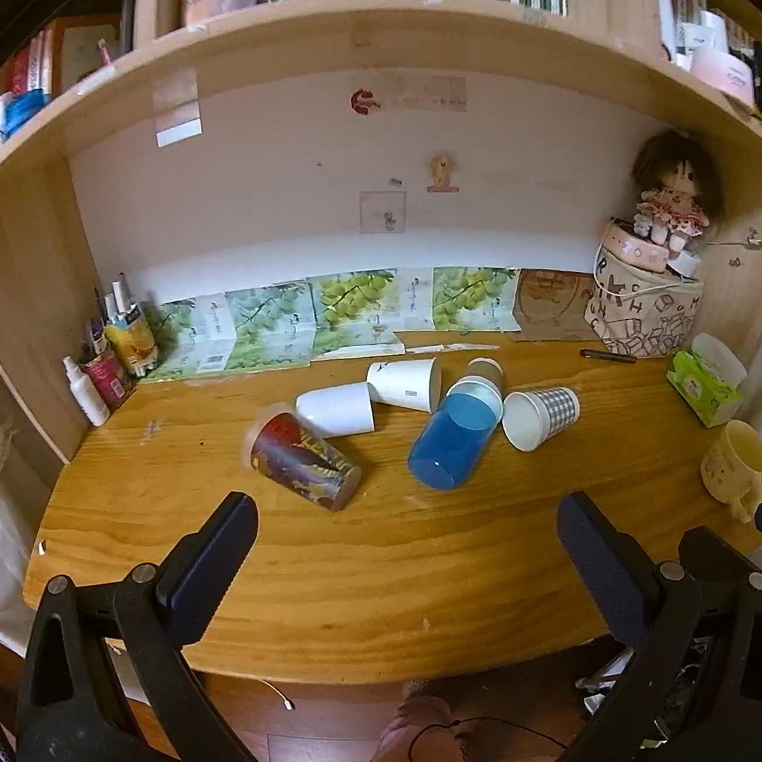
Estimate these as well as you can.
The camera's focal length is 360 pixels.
Question: In pixel coordinates, is x of the blue cup at <446, 451> minus x of the printed cup at <280, 448> negative or positive?
Answer: Positive.

Question: If someone pokes the left side of the green tissue pack from the camera's perspective, does it slide closer or farther with respect to the blue cup at <446, 451>?
Answer: Farther.

Question: To tow the green tissue pack over to the printed cup at <280, 448>, which way should the robot drag it, right or left?
Answer: Left.

